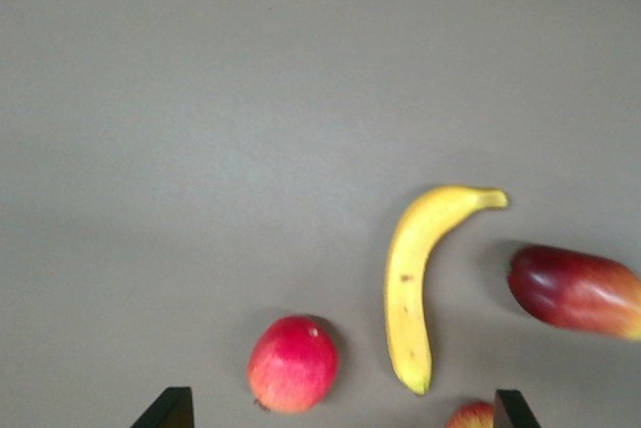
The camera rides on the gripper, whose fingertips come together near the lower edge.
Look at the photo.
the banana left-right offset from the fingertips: 2.8 in right
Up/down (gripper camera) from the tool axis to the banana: up
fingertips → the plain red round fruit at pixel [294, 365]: 10.4 in
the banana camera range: 17.0 in
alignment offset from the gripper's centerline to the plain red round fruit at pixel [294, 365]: 2.2 in left and 3.0 in down
